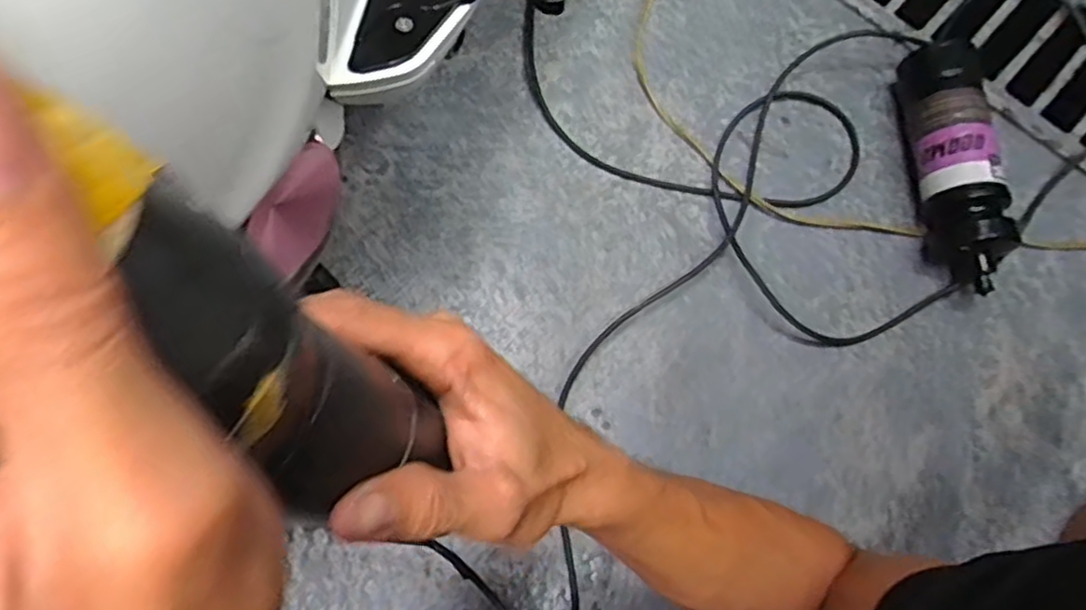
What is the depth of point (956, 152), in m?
0.752
